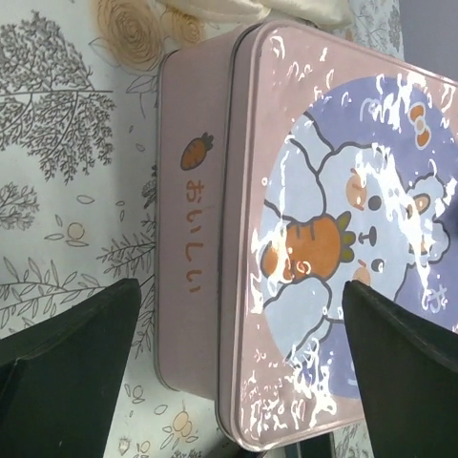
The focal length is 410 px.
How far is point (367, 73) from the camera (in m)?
0.197
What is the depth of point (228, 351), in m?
0.169
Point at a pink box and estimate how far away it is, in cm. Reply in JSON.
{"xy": [324, 155], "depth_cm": 18.8}
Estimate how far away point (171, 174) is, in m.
0.192
